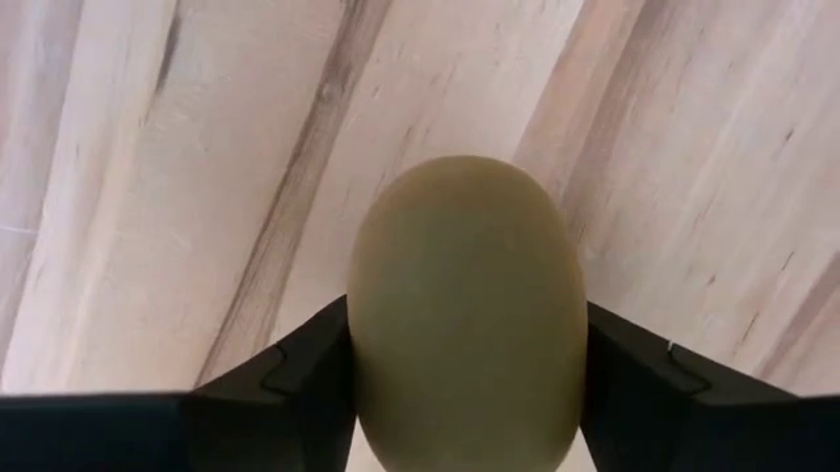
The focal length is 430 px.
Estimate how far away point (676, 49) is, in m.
0.101
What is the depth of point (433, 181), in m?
0.081
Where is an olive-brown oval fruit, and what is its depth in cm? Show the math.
Pixel: (467, 300)
Endpoints: (349, 314), (584, 314)
Apparent size = 584 - 349 = 235 px
True size: about 4.4 cm
Depth = focal length * true size / apparent size = 430 * 4.4 / 235 = 8.1 cm
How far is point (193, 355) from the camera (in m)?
0.119
